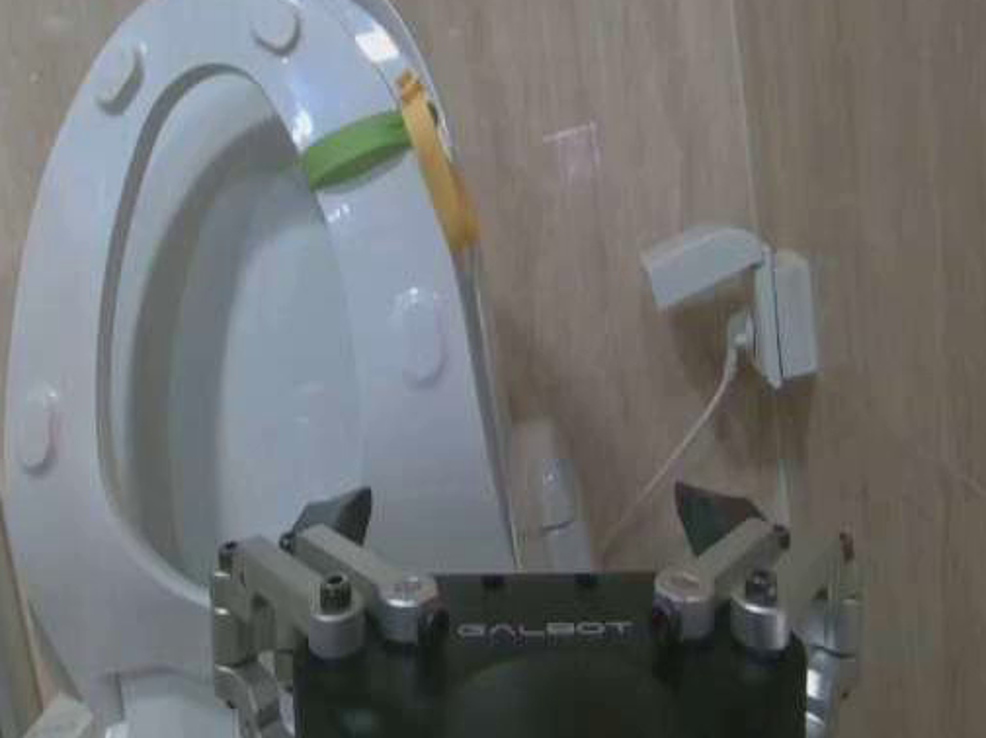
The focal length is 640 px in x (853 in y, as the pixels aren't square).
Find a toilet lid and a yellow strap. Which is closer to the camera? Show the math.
Toilet lid: at (237, 332), depth ≈ 56.0 cm
Yellow strap: at (453, 209), depth ≈ 44.4 cm
Depths: 44.4 < 56.0
Closer: yellow strap
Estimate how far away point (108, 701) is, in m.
0.515
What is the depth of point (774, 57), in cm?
68.0
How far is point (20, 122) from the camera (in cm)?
86.2
